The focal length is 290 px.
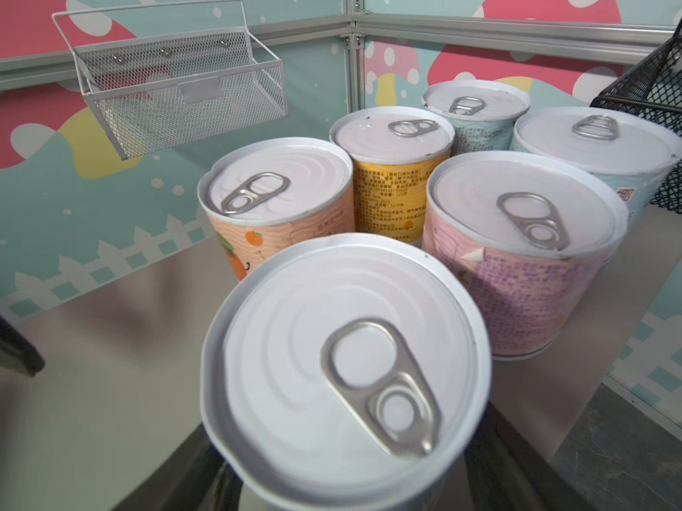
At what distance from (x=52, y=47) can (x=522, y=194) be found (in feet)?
2.004

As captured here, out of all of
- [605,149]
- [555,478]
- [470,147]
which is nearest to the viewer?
[555,478]

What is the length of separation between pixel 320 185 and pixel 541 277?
9.7 centimetres

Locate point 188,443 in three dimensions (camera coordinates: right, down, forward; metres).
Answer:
(-0.037, 0.042, 0.073)

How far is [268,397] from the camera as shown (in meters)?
0.068

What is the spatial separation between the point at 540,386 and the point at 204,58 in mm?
604

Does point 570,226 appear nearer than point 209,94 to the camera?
Yes

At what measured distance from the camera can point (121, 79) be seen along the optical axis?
17.48 inches

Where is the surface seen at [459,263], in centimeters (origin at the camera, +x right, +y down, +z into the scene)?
(4.7, 0.3, 11.1)

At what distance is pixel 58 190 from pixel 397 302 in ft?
2.099

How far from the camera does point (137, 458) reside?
12.0cm

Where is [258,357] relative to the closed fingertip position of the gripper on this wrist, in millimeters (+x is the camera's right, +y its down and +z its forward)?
(-25, -22, -20)

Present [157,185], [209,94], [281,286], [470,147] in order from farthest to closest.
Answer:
[157,185] → [209,94] → [470,147] → [281,286]

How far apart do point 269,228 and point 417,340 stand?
74 millimetres

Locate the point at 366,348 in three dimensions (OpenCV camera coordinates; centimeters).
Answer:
(0.7, 2.2, 7.4)

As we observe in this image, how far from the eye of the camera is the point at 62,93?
43.6 cm

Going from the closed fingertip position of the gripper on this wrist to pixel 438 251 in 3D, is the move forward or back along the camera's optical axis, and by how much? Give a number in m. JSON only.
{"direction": "forward", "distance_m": 0.024}

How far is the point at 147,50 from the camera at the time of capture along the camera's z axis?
442 mm

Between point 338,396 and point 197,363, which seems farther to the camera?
point 197,363

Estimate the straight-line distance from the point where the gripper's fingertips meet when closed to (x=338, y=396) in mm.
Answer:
35

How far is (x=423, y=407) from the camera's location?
6.3 centimetres

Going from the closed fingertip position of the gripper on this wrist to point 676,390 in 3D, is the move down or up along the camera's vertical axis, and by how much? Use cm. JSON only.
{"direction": "down", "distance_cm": 13.9}

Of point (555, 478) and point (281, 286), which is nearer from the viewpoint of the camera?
point (555, 478)

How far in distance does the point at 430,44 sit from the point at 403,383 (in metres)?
0.600

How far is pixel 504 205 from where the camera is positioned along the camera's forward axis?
11.3cm

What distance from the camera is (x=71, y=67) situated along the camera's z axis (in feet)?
1.361

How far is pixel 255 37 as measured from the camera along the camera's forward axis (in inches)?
19.13
